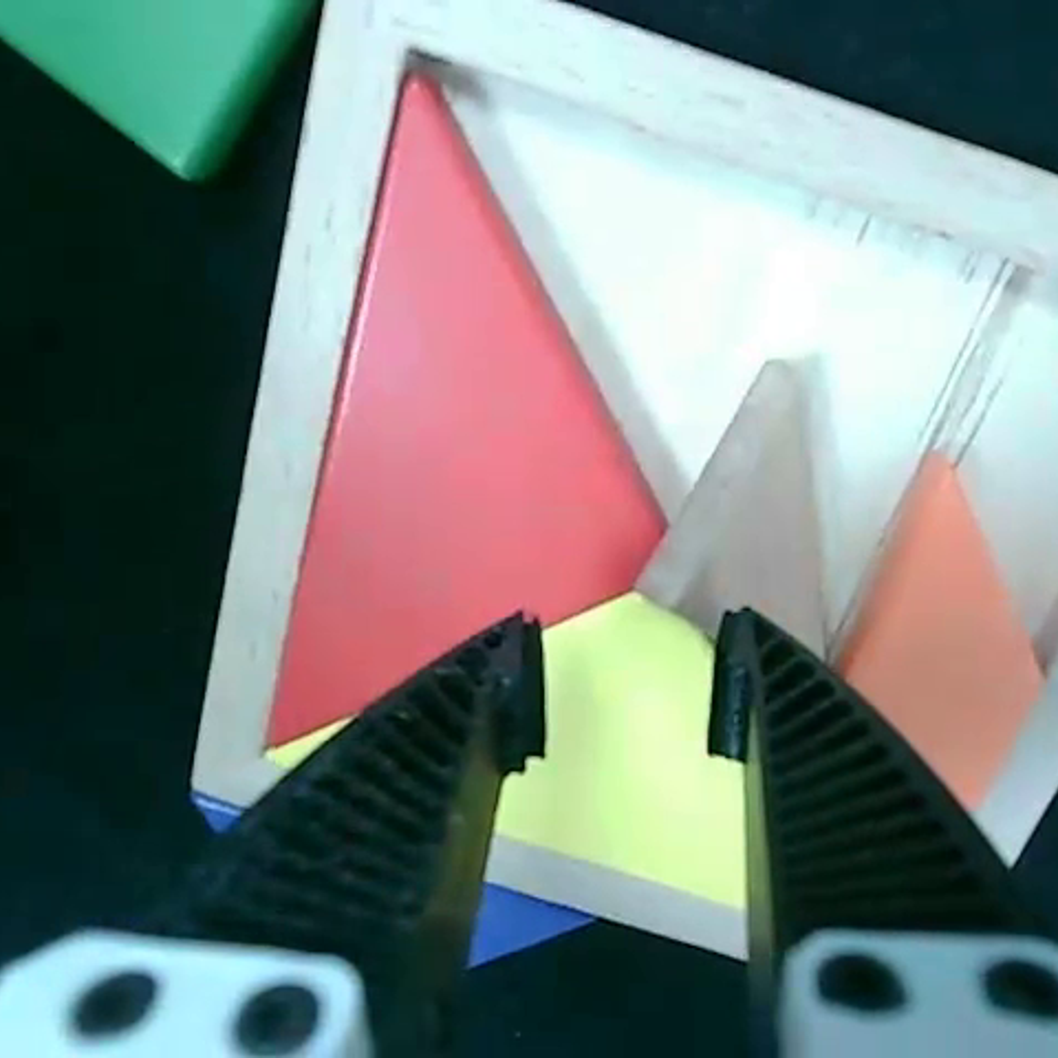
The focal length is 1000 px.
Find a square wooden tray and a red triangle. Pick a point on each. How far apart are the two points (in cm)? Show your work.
Square wooden tray: at (344, 289), depth: about 12.7 cm
Red triangle: at (463, 488), depth: about 13.8 cm
Difference in the image plane: about 2.8 cm
Depth difference = 13.8 - 12.7 = 1.1 cm
Total distance = sqrt(difference in the image plane^2 + depth difference^2) = sqrt(2.8^2 + 1.1^2) = 3.0 cm
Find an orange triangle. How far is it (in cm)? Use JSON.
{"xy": [937, 620], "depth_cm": 13.9}
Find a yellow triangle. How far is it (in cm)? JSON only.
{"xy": [629, 761], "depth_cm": 15.3}
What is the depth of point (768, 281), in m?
0.13
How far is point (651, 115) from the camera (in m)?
0.12
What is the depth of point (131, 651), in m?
0.15
